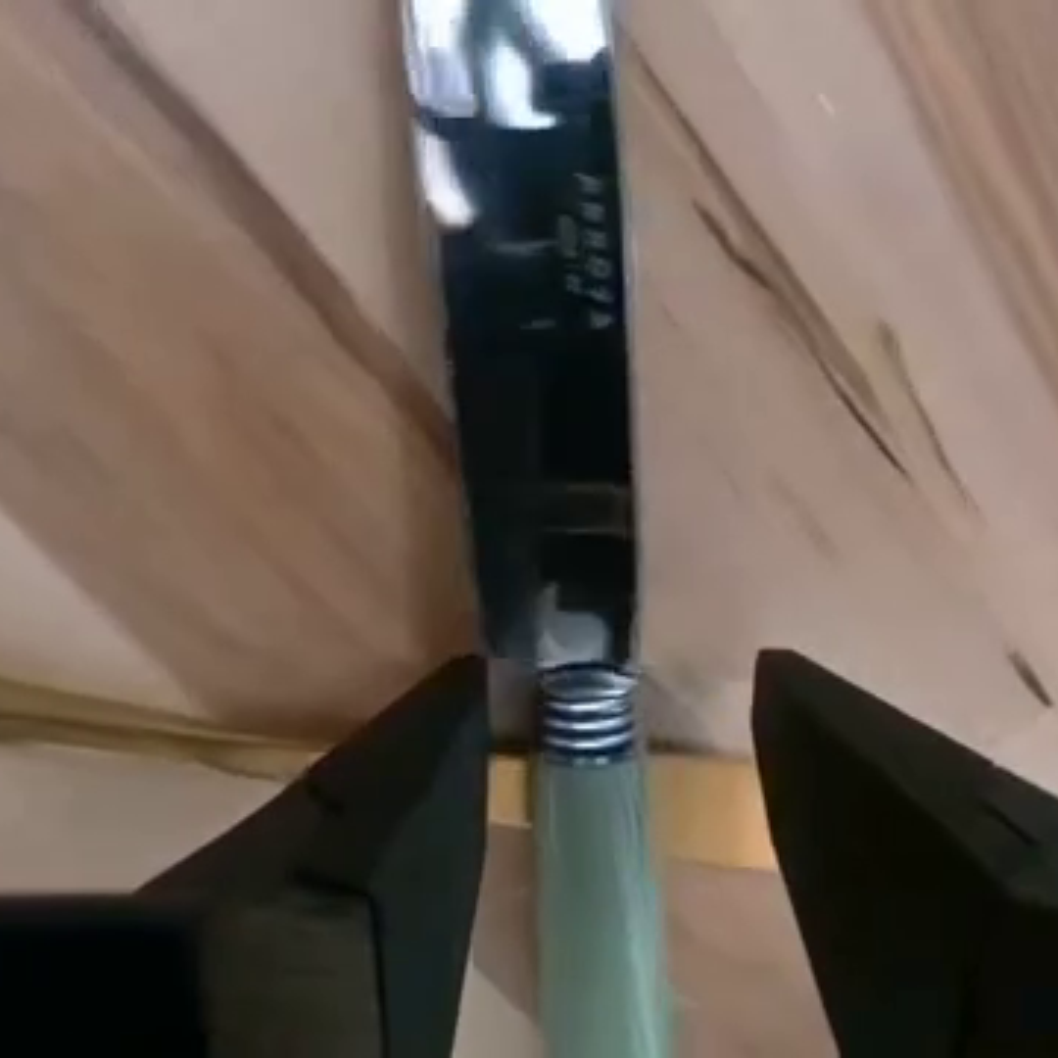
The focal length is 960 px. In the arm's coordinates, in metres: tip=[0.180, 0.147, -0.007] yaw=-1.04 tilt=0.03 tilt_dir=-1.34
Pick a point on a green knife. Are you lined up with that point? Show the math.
Green knife: at (580, 856)
Going straight down, the gripper lands at: (630, 693)
Error right in the picture ~ -0.005 m
Error up in the picture ~ -0.021 m
Picture right, in the arm's axes = (cos(yaw), sin(yaw)) = (cos(-1.04), sin(-1.04)) = (0.506, -0.862)
Picture up, in the arm's axes = (-sin(yaw), cos(yaw)) = (0.862, 0.506)
Move = error right * picture right + error up * picture up = -0.005 * (0.506, -0.862) + (-0.021) * (0.862, 0.506) = (-0.021, -0.006) m
Goal = tip + move = (0.180, 0.147) + (-0.021, -0.006) = (0.159, 0.141) m
Length of the move = sqrt((-0.021)**2 + (-0.006)**2) = 0.022 m
Lined up (within 0.02 m)? 0.022 >= 0.02, so no
